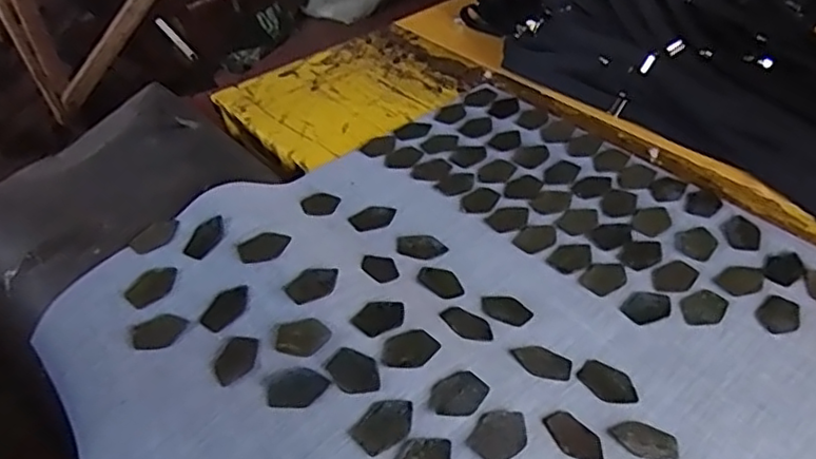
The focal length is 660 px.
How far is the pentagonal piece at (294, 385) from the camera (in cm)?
57.7
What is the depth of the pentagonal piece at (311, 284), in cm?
65.0
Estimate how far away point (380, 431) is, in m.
0.543
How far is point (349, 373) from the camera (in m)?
0.578
